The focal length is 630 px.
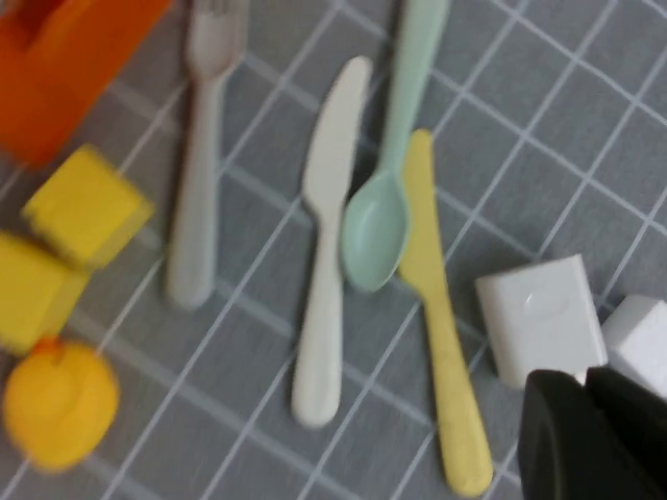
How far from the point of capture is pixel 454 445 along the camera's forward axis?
1.012ft

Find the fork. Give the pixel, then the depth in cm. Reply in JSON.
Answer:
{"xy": [199, 177], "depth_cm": 31.5}

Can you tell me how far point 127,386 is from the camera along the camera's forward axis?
0.307 metres

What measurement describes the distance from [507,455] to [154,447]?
17.6 centimetres

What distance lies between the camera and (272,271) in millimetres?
321

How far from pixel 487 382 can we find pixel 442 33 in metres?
0.183

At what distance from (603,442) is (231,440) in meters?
0.252

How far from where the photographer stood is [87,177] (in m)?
0.282

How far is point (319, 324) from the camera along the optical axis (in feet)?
1.003

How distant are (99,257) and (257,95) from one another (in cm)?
11.5

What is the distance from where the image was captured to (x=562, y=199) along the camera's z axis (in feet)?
1.087

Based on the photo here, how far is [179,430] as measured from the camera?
1.024ft

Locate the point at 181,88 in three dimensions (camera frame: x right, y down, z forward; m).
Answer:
(-0.075, -0.086, 0.323)

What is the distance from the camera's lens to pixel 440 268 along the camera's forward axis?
318mm

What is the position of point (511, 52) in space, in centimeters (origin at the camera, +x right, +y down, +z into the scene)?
(9.7, -10.8, 33.7)
